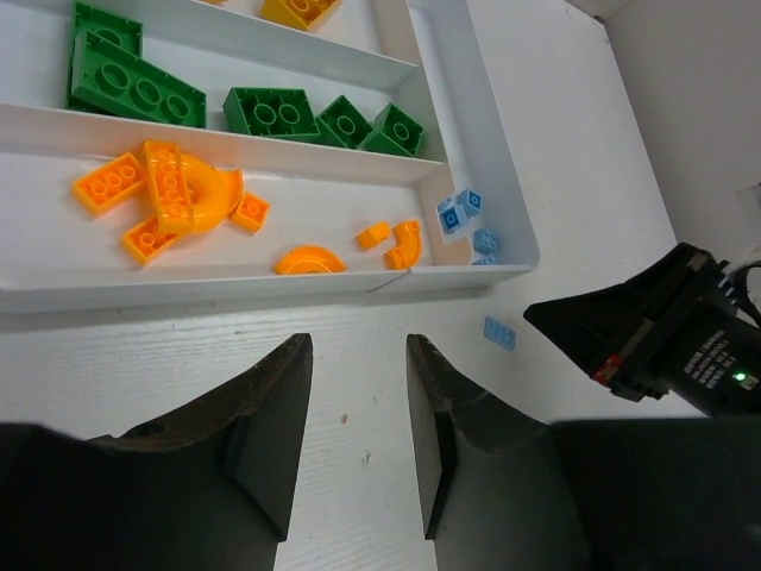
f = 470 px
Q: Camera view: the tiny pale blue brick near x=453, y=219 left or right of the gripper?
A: right
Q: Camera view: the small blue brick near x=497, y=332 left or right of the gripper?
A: right
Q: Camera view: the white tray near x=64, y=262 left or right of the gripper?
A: left
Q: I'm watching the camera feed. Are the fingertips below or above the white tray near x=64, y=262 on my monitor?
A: below
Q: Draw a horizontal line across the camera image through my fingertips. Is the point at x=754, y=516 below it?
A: yes
